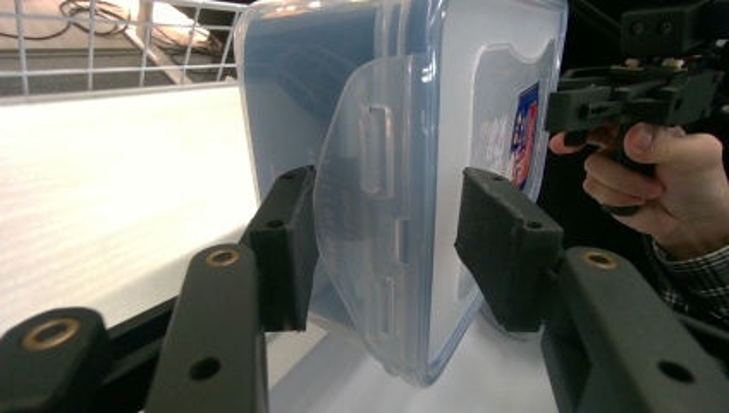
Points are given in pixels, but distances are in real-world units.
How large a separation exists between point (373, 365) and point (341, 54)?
342 mm

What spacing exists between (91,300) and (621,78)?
0.431 metres

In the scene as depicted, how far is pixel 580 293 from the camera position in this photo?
0.216 feet

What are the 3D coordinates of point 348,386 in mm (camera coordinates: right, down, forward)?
(-16, 173, 358)

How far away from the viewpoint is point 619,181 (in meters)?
0.275

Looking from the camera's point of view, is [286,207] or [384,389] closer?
[286,207]

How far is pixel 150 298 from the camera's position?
31.2cm

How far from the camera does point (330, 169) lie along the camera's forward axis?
135mm

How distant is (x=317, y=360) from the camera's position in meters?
0.361

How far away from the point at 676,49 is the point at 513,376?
15.23 inches

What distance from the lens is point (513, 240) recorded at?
8.2 centimetres

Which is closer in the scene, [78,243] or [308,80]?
[308,80]

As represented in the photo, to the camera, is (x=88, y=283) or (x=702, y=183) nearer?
(x=702, y=183)

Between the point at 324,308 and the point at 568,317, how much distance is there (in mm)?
115

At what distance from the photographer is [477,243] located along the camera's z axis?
0.335 ft

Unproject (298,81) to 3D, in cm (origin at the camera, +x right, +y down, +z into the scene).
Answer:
(-2.5, -4.7, 14.1)

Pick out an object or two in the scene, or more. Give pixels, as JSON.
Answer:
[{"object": "sticker", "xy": [526, 131]}]

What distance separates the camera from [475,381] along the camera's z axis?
1.427ft
